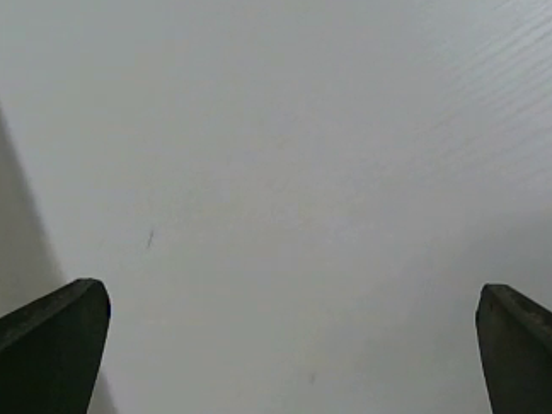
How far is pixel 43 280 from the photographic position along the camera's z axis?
0.543 meters

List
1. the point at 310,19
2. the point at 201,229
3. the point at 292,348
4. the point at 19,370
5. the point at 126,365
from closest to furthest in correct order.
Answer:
the point at 19,370, the point at 310,19, the point at 292,348, the point at 201,229, the point at 126,365

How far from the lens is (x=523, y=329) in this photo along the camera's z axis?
0.371 ft

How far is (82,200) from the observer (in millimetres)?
451

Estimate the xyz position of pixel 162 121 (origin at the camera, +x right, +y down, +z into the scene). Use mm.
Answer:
(-67, -51, 406)

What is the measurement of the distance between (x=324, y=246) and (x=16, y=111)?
259 millimetres

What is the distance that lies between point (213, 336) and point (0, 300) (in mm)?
206

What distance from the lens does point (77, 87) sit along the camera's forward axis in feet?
1.459

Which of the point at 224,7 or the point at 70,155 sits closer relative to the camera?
the point at 224,7

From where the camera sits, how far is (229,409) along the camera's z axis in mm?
397

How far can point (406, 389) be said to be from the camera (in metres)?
0.332

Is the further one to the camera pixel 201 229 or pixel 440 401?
pixel 201 229

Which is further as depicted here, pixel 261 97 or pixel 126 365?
pixel 126 365

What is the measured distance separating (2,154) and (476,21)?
423 millimetres

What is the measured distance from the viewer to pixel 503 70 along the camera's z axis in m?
0.294

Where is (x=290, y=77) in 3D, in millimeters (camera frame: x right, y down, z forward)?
(8, -68, 354)

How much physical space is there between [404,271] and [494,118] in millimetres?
86

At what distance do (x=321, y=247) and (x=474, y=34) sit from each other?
13.1cm

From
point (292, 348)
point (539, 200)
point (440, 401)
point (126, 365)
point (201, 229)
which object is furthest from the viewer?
point (126, 365)

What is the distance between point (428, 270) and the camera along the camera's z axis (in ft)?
1.054

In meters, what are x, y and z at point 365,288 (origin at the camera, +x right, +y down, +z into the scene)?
(0.046, 0.042, 0.340)

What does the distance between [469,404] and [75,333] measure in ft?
0.769

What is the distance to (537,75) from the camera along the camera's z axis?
0.286 metres
